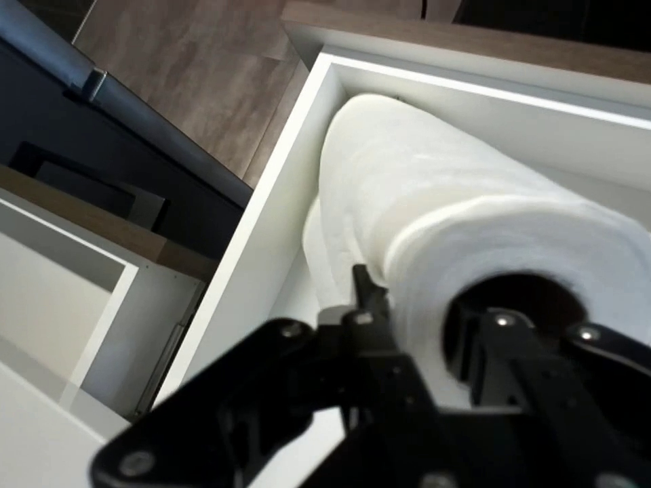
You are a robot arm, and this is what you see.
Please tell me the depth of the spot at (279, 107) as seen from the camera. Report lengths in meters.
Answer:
roughly 1.375 m
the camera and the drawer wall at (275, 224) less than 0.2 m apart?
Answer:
no
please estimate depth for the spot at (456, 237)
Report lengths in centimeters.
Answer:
roughly 14.1 cm
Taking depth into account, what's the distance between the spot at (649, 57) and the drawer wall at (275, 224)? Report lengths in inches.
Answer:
roughly 9.7 in
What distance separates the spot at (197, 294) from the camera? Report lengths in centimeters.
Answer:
roughly 44.5 cm
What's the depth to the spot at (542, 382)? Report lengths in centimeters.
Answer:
roughly 9.6 cm
